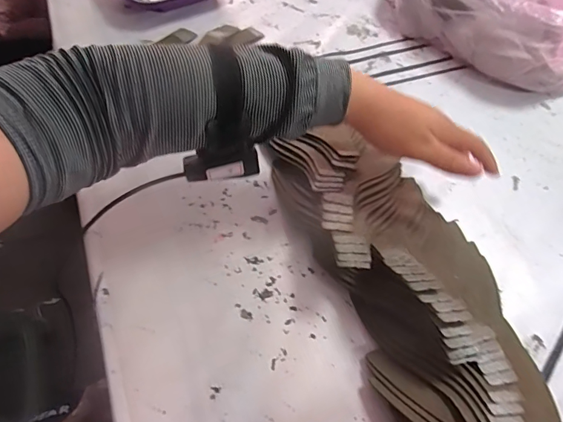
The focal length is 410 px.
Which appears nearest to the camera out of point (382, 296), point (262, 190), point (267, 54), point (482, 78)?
point (267, 54)

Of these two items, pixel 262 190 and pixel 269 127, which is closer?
pixel 269 127

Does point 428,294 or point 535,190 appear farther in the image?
point 535,190

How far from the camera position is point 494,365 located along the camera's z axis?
1.143 ft

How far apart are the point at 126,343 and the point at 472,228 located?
37.2 cm

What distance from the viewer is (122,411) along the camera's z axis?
0.332m

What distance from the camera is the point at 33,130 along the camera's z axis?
246mm

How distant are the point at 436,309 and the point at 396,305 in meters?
0.032

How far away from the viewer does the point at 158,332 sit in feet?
1.201

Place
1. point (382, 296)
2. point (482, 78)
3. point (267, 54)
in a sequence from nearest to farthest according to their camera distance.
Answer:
point (267, 54), point (382, 296), point (482, 78)

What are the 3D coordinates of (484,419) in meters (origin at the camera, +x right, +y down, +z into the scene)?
(0.144, 0.149, 0.323)

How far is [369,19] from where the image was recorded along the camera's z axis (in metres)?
0.658

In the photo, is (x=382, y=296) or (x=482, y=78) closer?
(x=382, y=296)

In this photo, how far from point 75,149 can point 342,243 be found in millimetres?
231

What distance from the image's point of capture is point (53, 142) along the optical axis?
0.838ft

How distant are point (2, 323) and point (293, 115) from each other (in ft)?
3.639

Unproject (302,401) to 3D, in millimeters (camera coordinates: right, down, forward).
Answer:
(16, 155, 351)

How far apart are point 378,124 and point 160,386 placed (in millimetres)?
290

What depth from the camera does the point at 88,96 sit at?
0.894 ft

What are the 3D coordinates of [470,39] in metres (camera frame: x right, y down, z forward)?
(0.261, -0.241, 0.586)

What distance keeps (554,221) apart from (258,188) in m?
0.328

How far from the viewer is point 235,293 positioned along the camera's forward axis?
391 mm

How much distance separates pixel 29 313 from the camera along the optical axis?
1.083m
